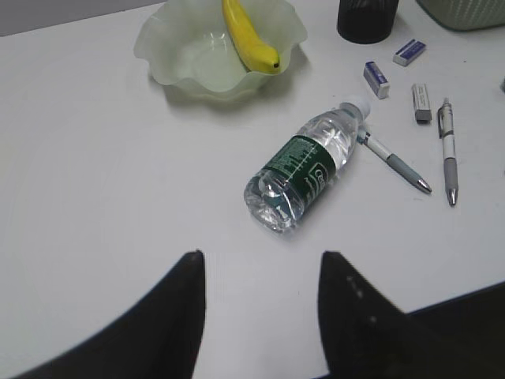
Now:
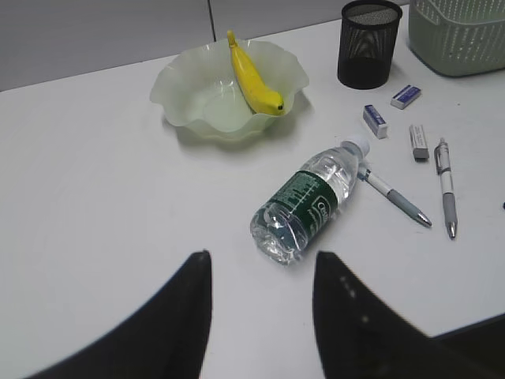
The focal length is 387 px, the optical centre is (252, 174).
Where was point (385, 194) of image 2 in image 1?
[385, 159]
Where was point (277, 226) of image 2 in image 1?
[272, 195]
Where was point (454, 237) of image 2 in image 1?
[454, 204]
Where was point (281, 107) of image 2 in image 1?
[277, 65]
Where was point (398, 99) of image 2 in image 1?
[402, 55]
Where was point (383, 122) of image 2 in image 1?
[385, 81]
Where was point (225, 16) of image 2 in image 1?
out of view
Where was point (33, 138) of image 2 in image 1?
[10, 96]
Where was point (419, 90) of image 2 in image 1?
[424, 45]
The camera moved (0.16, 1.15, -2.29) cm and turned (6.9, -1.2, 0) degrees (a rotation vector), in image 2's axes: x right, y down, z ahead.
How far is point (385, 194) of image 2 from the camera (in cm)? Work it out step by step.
Match in image 1: (385, 159)
Lens distortion: small
Without the rotation = (385, 159) rotated by (-6.9, 1.2, 0) degrees = (394, 206)
Parallax in y = 206 - 194 = 12 px
Pixels from centre = 206 - 174 = 32 px
Depth = (focal length * move down - pixels from centre * move ahead) / parallax = (387 * 1.15 - 32 * (-2.29)) / 12 = (445.05 - (-73.28)) / 12 = 518.33 / 12 = 43.2 cm
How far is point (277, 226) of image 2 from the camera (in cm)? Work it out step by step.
Match in image 1: (272, 195)
Lens distortion: small
Without the rotation = (272, 195) rotated by (-6.9, 1.2, 0) degrees = (280, 242)
Parallax in y = 242 - 226 = 16 px
Pixels from centre = 242 - 174 = 68 px
Depth = (focal length * move down - pixels from centre * move ahead) / parallax = (387 * 1.15 - 68 * (-2.29)) / 16 = (445.05 - (-155.72)) / 16 = 600.77 / 16 = 37.5 cm
